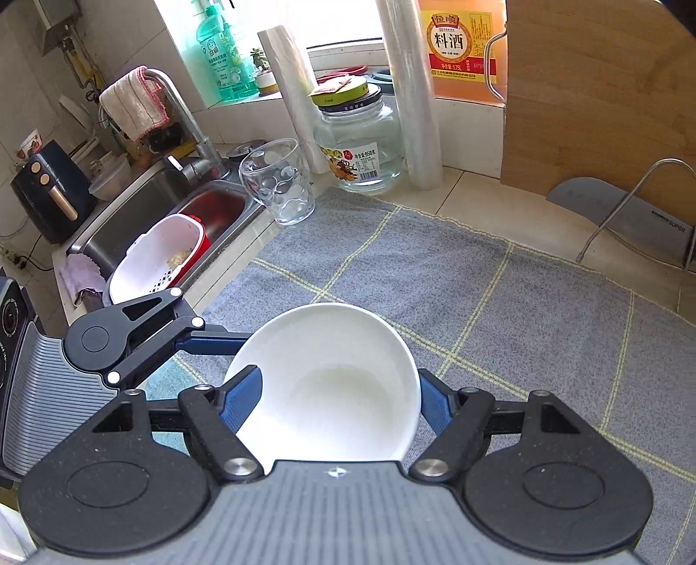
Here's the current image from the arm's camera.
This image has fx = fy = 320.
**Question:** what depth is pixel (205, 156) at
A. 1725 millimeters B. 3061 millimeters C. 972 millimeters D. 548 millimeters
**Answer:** D.

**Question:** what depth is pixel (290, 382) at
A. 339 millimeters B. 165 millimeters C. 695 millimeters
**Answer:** B.

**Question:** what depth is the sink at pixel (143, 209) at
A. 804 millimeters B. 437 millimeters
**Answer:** A.

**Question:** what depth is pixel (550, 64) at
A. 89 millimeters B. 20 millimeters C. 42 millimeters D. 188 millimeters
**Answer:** D.

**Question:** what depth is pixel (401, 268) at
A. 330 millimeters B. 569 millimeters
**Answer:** A.

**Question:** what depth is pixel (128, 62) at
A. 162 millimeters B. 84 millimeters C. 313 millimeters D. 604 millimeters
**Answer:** D.

